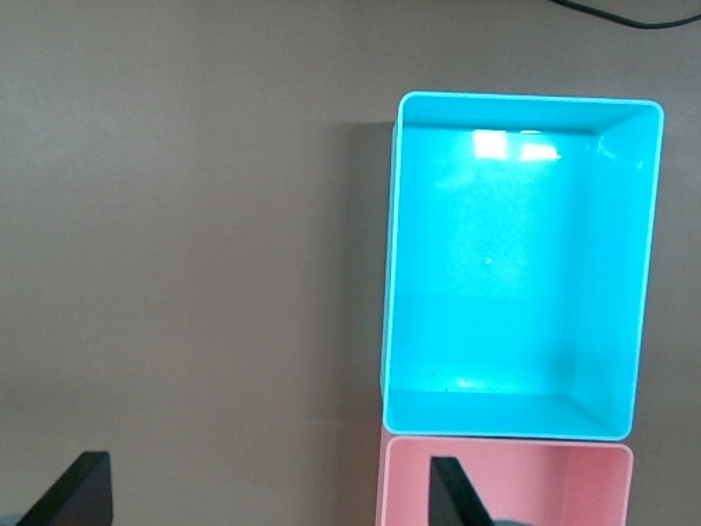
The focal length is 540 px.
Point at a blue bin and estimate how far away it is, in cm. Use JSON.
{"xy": [523, 197], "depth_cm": 59.4}
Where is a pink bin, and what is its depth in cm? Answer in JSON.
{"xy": [567, 488], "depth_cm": 62.2}
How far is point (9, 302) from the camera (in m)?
0.607
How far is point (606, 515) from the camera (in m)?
0.561
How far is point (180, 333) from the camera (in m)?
0.610
